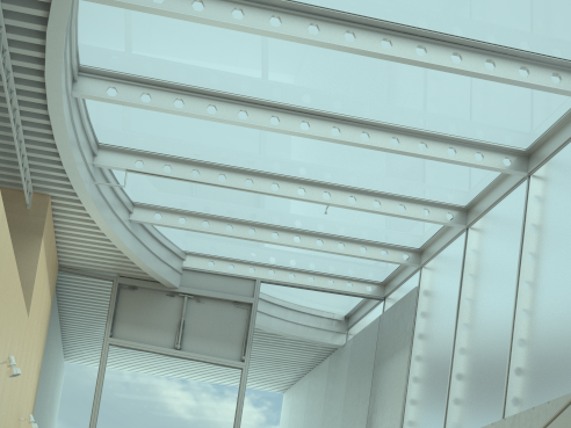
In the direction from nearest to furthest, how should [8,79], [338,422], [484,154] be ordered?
[8,79] < [484,154] < [338,422]

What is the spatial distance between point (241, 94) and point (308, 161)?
1.55 metres

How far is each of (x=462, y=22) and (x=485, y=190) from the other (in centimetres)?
341

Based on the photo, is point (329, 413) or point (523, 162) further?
point (329, 413)

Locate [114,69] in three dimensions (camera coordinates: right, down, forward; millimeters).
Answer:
(-1528, -1232, 9710)

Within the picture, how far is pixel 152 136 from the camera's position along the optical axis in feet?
36.1

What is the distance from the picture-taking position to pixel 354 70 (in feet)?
30.4

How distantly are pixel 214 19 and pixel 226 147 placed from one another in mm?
2939

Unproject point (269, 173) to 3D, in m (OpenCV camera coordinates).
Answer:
(-0.17, -0.41, 11.62)

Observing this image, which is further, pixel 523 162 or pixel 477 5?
pixel 523 162

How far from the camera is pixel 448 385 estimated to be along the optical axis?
11260 millimetres

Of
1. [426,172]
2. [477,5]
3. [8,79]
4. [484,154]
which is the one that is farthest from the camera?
[426,172]

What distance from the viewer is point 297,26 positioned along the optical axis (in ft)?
27.6

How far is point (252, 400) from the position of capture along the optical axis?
14.2m

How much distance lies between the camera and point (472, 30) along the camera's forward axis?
27.8ft

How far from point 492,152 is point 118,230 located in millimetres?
4743

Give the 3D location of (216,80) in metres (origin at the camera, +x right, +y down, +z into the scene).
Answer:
(-0.61, -1.15, 9.71)

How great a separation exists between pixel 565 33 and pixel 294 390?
24.6 ft

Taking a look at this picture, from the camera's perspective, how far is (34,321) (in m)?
11.7

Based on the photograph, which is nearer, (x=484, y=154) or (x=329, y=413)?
(x=484, y=154)

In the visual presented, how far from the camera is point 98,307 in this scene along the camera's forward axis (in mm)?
14236

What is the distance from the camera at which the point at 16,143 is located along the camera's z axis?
973cm

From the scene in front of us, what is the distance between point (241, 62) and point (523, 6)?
2540 millimetres
